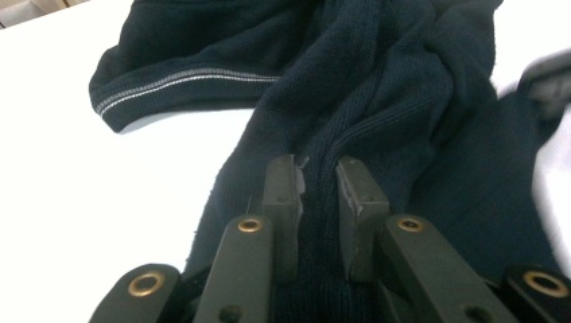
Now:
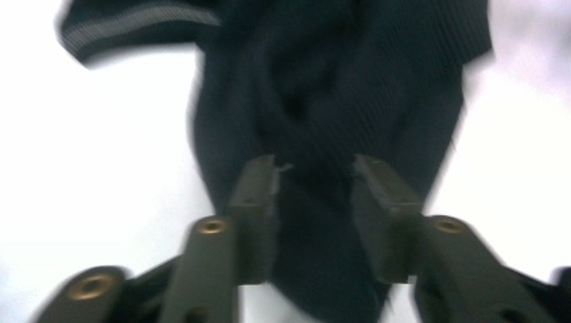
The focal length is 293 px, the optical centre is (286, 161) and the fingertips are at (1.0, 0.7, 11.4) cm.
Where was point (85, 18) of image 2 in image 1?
[120, 84]
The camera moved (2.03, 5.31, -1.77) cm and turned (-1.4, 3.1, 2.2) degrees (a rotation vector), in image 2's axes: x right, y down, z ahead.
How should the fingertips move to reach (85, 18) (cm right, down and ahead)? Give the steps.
Match in image 1: (120, 84)
Lens distortion: small
With the camera's turn undone = (120, 84) rotated by (1.4, -3.1, -2.2) degrees = (94, 81)
Disparity in y = 81 - 18 = 63 px
Pixels from centre = 81 - 161 = -80 px
Depth = (focal length × move down - pixels from centre × move ahead) / disparity = (293 × 5.31 - (-80) × (-1.77)) / 63 = (1555.83 - 141.6) / 63 = 1414.23 / 63 = 22.4 cm
Right of the camera ≈ -15.5 cm
Down from the camera ≈ -11.2 cm
Offset = (right, down, depth) - fingertips = (-15.5, -11.2, 22.4) - (1.0, 0.7, 11.4) = (-16.5, -11.9, 11.0) cm
Would closing now pinch that exact spot? no
